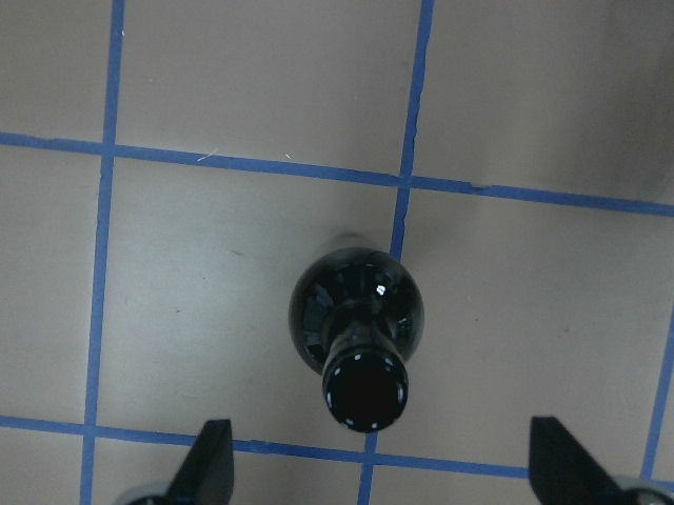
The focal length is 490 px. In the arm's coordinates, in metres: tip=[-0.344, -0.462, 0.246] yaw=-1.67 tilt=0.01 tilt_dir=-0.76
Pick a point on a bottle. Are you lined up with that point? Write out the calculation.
Bottle: at (356, 307)
Going straight down, the gripper lands at: (377, 428)
Error right in the image ≈ -0.005 m
Error up in the image ≈ 0.028 m
Image right, in the arm's axes = (cos(yaw), sin(yaw)) = (cos(-1.67), sin(-1.67)) = (-0.099, -0.995)
Image up, in the arm's axes = (-sin(yaw), cos(yaw)) = (0.995, -0.099)
Move = error right × image right + error up × image up = -0.005 × (-0.099, -0.995) + 0.028 × (0.995, -0.099) = (0.028, 0.002) m
New position = tip + move = (-0.344, -0.462) + (0.028, 0.002) = (-0.316, -0.460) m
Distance to move = √(0.028² + 0.002²) = 0.028 m
Lined up (within 0.02 m)? 0.028 ≥ 0.02, so no
